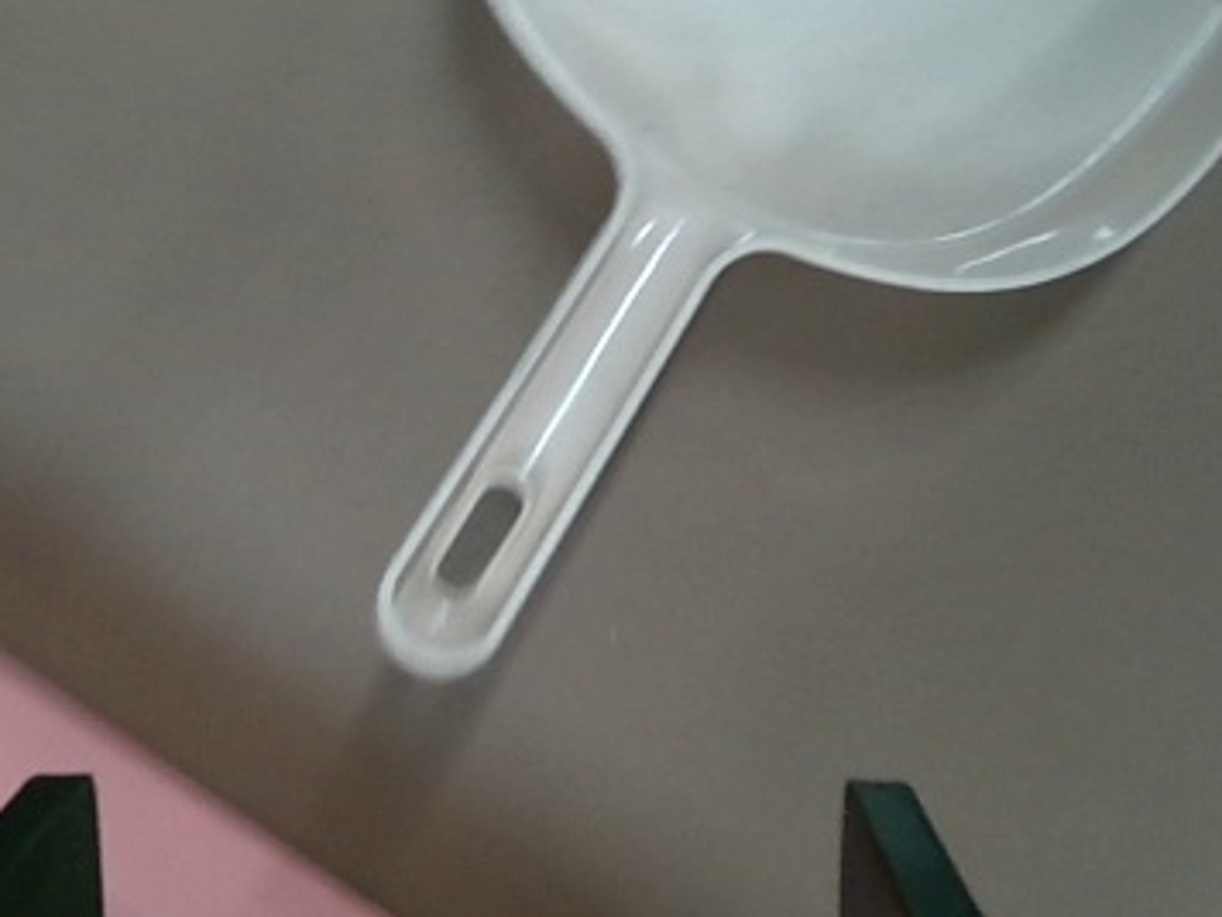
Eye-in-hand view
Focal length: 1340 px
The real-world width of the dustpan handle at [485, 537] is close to 0.03 m.
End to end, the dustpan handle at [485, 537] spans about 0.15 m.
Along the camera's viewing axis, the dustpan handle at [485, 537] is 0.38 m out.
